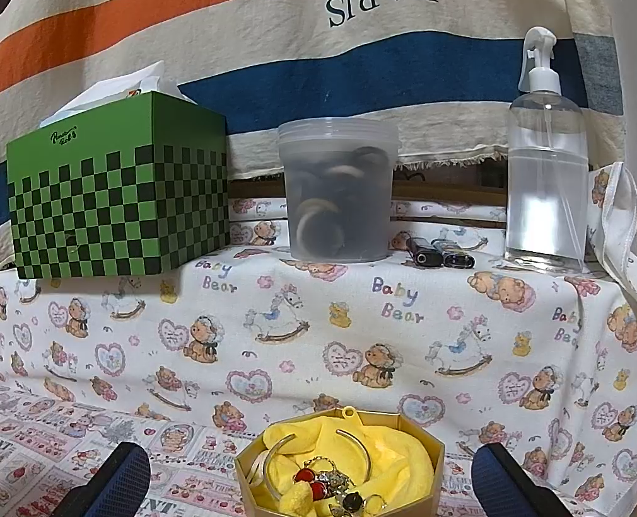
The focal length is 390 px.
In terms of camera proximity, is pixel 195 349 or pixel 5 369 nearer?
pixel 195 349

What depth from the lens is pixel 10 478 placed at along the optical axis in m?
0.191

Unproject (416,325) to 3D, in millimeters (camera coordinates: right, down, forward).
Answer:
(66, 44, 250)

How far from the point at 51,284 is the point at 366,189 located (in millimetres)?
295

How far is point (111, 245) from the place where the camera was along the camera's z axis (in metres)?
0.261

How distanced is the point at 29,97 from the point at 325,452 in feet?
1.474

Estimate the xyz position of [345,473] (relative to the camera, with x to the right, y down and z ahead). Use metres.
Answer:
(0.018, 0.135, 0.217)

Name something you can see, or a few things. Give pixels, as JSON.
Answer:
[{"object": "clear spray bottle", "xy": [545, 160]}]

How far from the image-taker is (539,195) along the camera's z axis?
0.277 metres

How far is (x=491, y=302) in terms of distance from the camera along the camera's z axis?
0.792 ft

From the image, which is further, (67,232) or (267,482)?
(67,232)

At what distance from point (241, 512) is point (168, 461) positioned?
7.9 cm

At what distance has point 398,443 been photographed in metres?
0.227

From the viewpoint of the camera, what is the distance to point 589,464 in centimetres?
24.3

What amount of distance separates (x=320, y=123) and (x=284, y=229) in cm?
13.3

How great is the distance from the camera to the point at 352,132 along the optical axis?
0.264 metres

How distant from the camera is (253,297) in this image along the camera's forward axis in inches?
10.79

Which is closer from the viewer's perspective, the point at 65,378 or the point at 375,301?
the point at 375,301
